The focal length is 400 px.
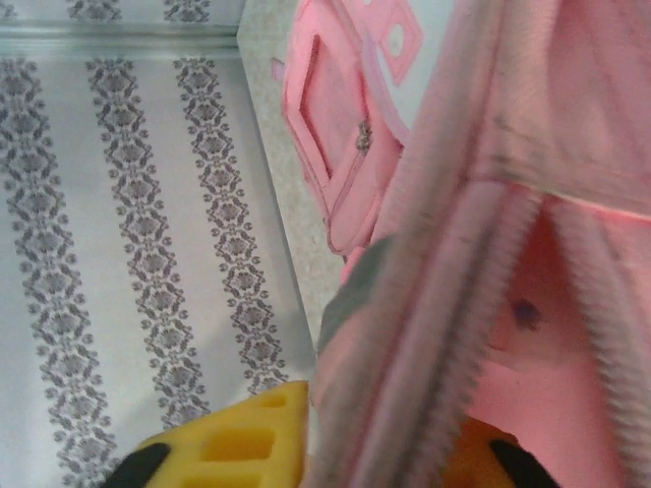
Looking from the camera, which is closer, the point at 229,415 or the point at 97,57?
the point at 229,415

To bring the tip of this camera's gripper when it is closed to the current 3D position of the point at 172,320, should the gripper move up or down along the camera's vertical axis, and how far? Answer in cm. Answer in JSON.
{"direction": "down", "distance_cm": 8.4}

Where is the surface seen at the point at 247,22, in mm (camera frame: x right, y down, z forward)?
(-122, -339, 604)

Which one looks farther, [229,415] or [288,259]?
[288,259]

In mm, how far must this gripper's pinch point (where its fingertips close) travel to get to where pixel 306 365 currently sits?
612

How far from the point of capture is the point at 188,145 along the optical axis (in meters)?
0.67

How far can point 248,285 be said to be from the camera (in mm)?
667

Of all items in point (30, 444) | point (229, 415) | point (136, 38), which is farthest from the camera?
point (136, 38)

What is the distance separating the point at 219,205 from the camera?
0.67 m

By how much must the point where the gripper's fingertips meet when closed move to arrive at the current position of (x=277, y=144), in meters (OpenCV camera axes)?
(-0.076, -0.183, 0.498)

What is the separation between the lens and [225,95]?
70.6cm

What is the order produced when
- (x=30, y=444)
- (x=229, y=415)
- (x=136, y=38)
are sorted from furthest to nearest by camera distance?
(x=136, y=38)
(x=30, y=444)
(x=229, y=415)

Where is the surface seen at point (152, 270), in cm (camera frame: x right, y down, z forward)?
(-27.2, 4.2, 61.5)

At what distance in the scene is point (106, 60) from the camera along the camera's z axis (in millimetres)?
639

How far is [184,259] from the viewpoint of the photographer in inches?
25.04

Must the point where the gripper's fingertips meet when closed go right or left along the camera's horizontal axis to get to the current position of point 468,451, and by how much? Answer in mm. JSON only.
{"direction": "right", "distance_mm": 21}

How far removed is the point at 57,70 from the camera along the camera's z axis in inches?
23.97

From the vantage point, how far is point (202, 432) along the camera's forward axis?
0.218 feet

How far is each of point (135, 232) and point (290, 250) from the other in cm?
24.2

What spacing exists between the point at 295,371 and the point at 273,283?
0.15 metres

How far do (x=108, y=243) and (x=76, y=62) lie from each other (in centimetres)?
29.4

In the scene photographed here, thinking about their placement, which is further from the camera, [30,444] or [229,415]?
[30,444]

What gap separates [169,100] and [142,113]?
5.0cm

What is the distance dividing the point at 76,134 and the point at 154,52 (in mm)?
190

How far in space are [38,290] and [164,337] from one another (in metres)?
0.18

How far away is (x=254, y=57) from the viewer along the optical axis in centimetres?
60.3

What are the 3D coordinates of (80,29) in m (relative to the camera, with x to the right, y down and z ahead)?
(-0.380, -0.329, 0.605)
